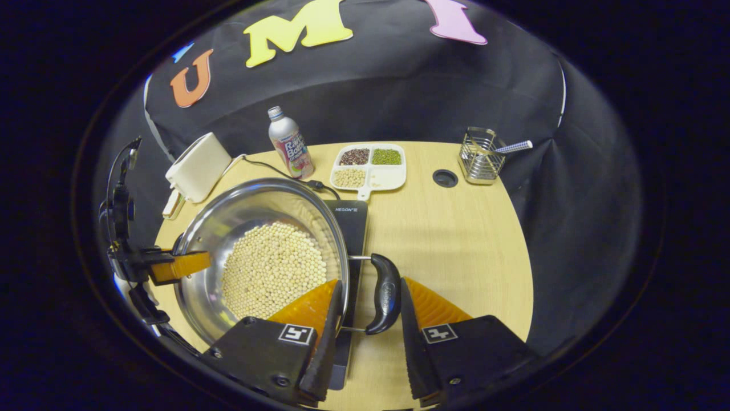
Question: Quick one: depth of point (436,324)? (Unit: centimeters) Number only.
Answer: 7.3

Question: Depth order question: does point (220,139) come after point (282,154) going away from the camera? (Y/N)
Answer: Y

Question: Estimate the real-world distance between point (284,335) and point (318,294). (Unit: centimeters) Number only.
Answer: 5.7

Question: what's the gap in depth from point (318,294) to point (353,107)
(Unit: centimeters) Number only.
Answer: 33.7

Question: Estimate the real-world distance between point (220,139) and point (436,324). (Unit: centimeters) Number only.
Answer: 88.3

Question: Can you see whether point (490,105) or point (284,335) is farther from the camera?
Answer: point (490,105)

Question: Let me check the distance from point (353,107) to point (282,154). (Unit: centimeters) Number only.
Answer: 27.1

